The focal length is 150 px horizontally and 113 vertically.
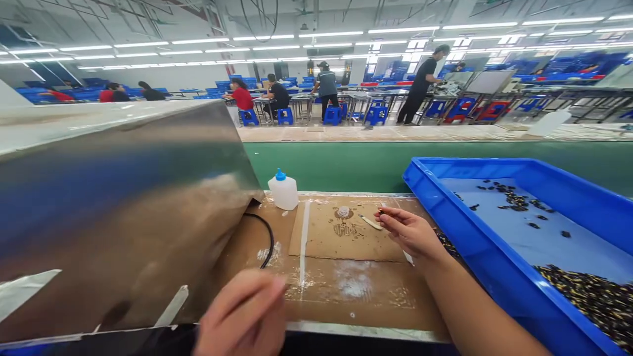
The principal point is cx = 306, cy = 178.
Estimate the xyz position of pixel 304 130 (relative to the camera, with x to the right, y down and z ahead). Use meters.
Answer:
(-0.014, -0.520, 1.250)

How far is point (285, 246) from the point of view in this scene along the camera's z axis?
0.407 metres

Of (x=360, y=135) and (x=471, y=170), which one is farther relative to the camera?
(x=360, y=135)

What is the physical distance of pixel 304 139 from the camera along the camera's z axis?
107.0 centimetres

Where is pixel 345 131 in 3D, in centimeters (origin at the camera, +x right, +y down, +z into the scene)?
(30.2, -48.1, 118.6)

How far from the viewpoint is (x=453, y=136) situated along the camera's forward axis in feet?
3.612

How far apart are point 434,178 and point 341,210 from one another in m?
0.307

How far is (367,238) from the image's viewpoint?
1.365 feet

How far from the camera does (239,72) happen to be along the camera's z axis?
5.959m

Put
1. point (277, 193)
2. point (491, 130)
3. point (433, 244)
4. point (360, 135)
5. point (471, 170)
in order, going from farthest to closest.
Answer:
point (491, 130)
point (360, 135)
point (471, 170)
point (277, 193)
point (433, 244)

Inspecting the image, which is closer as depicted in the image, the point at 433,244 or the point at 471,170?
the point at 433,244

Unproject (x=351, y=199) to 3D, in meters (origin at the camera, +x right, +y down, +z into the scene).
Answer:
(0.160, 0.094, 0.551)

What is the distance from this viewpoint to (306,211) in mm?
507

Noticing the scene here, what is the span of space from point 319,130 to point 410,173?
85.6 cm

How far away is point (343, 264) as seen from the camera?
0.364m

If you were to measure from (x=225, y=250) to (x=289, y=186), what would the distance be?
0.919 ft

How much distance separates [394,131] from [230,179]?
1316mm

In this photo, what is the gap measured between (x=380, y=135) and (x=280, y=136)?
0.738m

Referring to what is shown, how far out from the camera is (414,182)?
1.816 feet

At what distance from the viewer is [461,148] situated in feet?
2.878

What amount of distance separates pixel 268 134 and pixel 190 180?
3.457 ft

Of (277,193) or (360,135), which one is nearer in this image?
(277,193)

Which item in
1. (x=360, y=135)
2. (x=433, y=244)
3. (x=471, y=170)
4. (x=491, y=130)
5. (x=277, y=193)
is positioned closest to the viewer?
(x=433, y=244)
